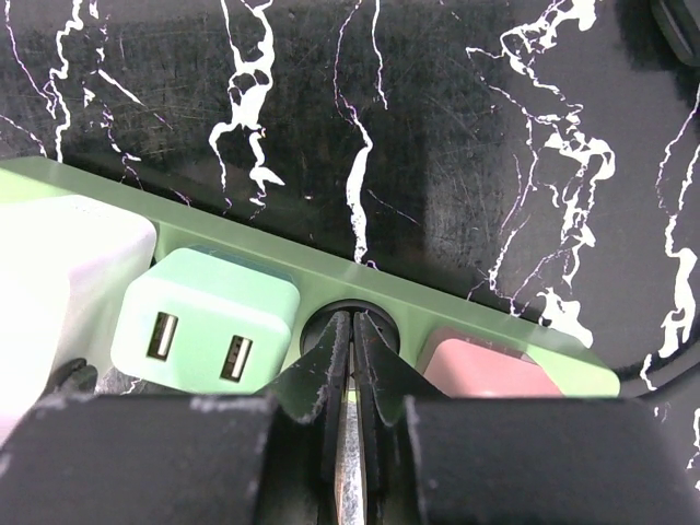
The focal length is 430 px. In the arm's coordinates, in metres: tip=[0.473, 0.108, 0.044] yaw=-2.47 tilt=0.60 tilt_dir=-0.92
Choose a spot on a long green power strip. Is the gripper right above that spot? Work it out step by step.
Long green power strip: at (324, 278)
Spot straight below the gripper: (349, 322)
Offset right in the image ≈ -0.008 m
Offset up in the image ≈ 0.015 m
Image right, in the arm's axes = (cos(yaw), sin(yaw)) = (cos(-2.47), sin(-2.47)) = (-0.783, -0.622)
Image up, in the arm's axes = (-sin(yaw), cos(yaw)) = (0.622, -0.783)
Move = offset right × image right + offset up × image up = -0.008 × (-0.783, -0.622) + 0.015 × (0.622, -0.783) = (0.016, -0.007) m
Goal = tip + move = (0.473, 0.108) + (0.016, -0.007) = (0.489, 0.101) m
Length of the move = √(0.016² + (-0.007)²) = 0.017 m
Lined up (within 0.02 m)? 0.017 < 0.02, so yes
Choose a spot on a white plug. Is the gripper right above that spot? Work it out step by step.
White plug: at (73, 248)
Spot straight below the gripper: (349, 322)
Offset right in the image ≈ -0.061 m
Offset up in the image ≈ 0.037 m
Image right, in the arm's axes = (cos(yaw), sin(yaw)) = (cos(-2.47), sin(-2.47)) = (-0.783, -0.622)
Image up, in the arm's axes = (-sin(yaw), cos(yaw)) = (0.622, -0.783)
Move = offset right × image right + offset up × image up = -0.061 × (-0.783, -0.622) + 0.037 × (0.622, -0.783) = (0.071, 0.009) m
Goal = tip + move = (0.473, 0.108) + (0.071, 0.009) = (0.544, 0.117) m
Length of the move = √(0.071² + 0.009²) = 0.072 m
Lined up (within 0.02 m)? 0.072 ≥ 0.02, so no
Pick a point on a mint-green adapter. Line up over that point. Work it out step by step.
Mint-green adapter: at (205, 325)
Spot straight below the gripper: (349, 322)
Offset right in the image ≈ -0.033 m
Offset up in the image ≈ 0.019 m
Image right, in the arm's axes = (cos(yaw), sin(yaw)) = (cos(-2.47), sin(-2.47)) = (-0.783, -0.622)
Image up, in the arm's axes = (-sin(yaw), cos(yaw)) = (0.622, -0.783)
Move = offset right × image right + offset up × image up = -0.033 × (-0.783, -0.622) + 0.019 × (0.622, -0.783) = (0.038, 0.006) m
Goal = tip + move = (0.473, 0.108) + (0.038, 0.006) = (0.511, 0.114) m
Length of the move = √(0.038² + 0.006²) = 0.038 m
Lined up before the move (within 0.02 m)? 0.038 ≥ 0.02, so no
